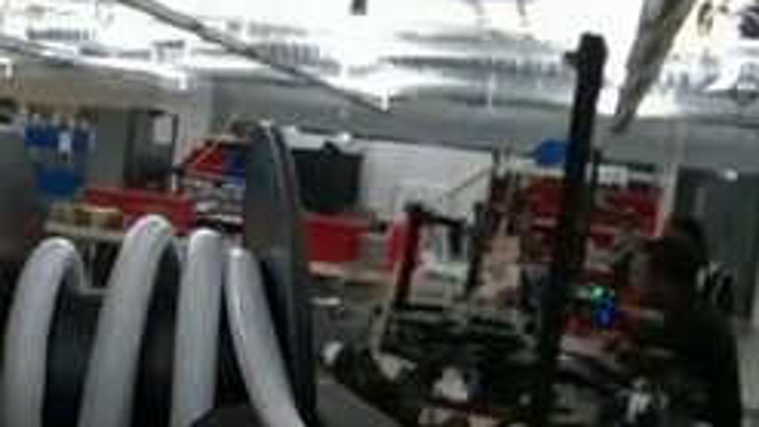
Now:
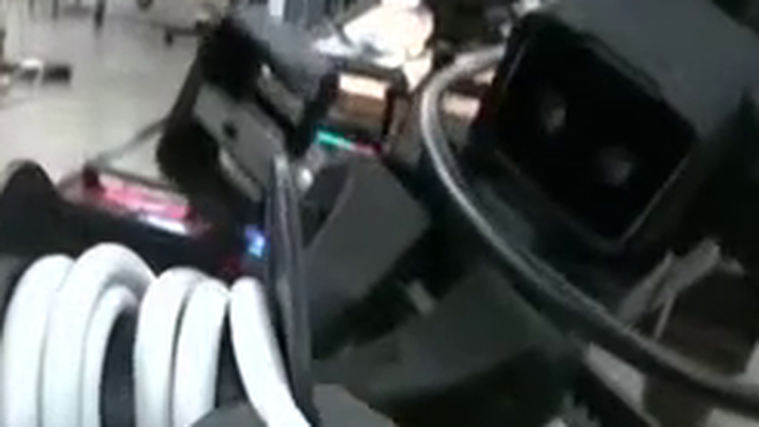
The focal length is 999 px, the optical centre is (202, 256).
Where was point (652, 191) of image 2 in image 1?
moved
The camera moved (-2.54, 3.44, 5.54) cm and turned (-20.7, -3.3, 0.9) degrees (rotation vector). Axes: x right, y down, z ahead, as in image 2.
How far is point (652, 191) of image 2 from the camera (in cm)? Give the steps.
Same point in image 1: it moved, so can't triangulate
Estimated depth: about 20.5 cm
